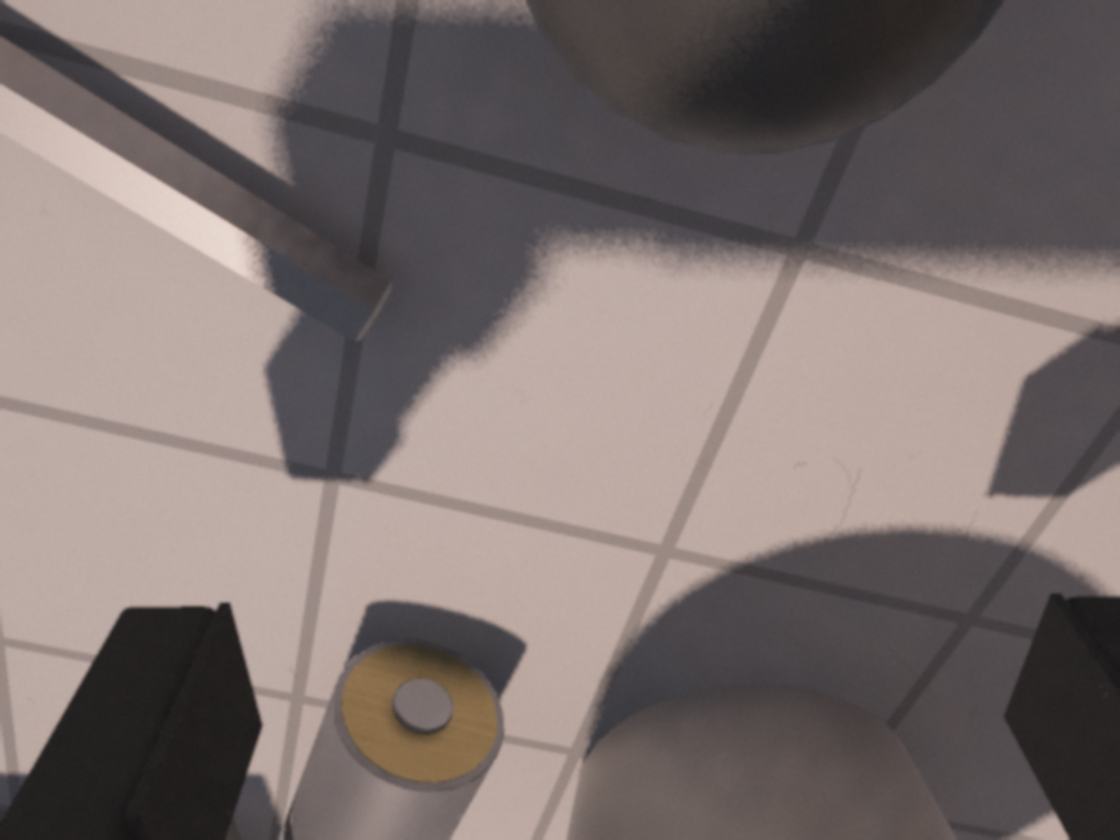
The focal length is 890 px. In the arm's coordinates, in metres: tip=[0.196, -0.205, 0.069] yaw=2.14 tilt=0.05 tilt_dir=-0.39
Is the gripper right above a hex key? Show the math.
Hex key: pixel (184, 195)
Spot straight below the gripper: (627, 484)
Gap right in the picture ≈ -0.048 m
Gap up in the picture ≈ 0.044 m
Picture right, in the arm's axes = (cos(yaw), sin(yaw)) = (cos(2.14), sin(2.14)) = (-0.539, 0.842)
Picture up, in the arm's axes = (-sin(yaw), cos(yaw)) = (-0.842, -0.539)
Move = gap right × picture right + gap up × picture up = -0.048 × (-0.539, 0.842) + 0.044 × (-0.842, -0.539) = (-0.011, -0.064) m
Target = tip + move = (0.196, -0.205) + (-0.011, -0.064) = (0.185, -0.269) m
Distance to move = √((-0.011)² + (-0.064)²) = 0.065 m
Lined up (within 0.02 m)? 0.065 ≥ 0.02, so no
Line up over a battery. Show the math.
Battery: pixel (398, 748)
Spot straight below the gripper: (627, 484)
Gap right in the picture ≈ -0.032 m
Gap up in the picture ≈ -0.031 m
Picture right, in the arm's axes = (cos(yaw), sin(yaw)) = (cos(2.14), sin(2.14)) = (-0.539, 0.842)
Picture up, in the arm's axes = (-sin(yaw), cos(yaw)) = (-0.842, -0.539)
Move = gap right × picture right + gap up × picture up = -0.032 × (-0.539, 0.842) + (-0.031) × (-0.842, -0.539) = (0.043, -0.010) m
Target = tip + move = (0.196, -0.205) + (0.043, -0.010) = (0.239, -0.215) m
Distance to move = √(0.043² + (-0.010)²) = 0.044 m
Lined up already (within 0.02 m)? 0.044 ≥ 0.02, so no
